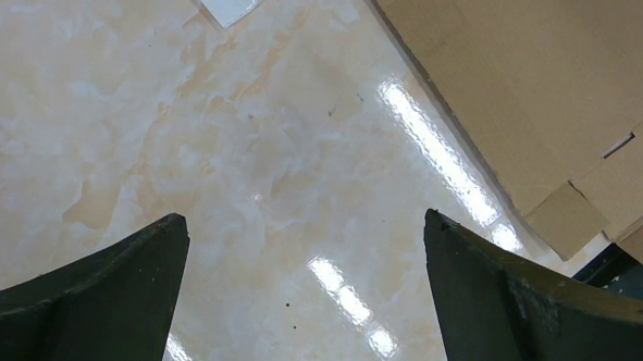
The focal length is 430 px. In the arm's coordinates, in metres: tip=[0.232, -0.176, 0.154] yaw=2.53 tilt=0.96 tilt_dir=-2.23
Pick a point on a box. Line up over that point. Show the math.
Box: pixel (514, 2)
Going straight down, the gripper lands at: (291, 216)
Error right in the image ~ 0.159 m
Error up in the image ~ 0.151 m
Image right, in the arm's axes = (cos(yaw), sin(yaw)) = (cos(2.53), sin(2.53)) = (-0.819, 0.574)
Image up, in the arm's axes = (-sin(yaw), cos(yaw)) = (-0.574, -0.819)
Move = error right * image right + error up * image up = 0.159 * (-0.819, 0.574) + 0.151 * (-0.574, -0.819) = (-0.217, -0.032) m
Goal = tip + move = (0.232, -0.176) + (-0.217, -0.032) = (0.015, -0.208) m
Length of the move = sqrt((-0.217)**2 + (-0.032)**2) = 0.219 m
Lined up before the move (within 0.02 m)? 0.219 >= 0.02, so no
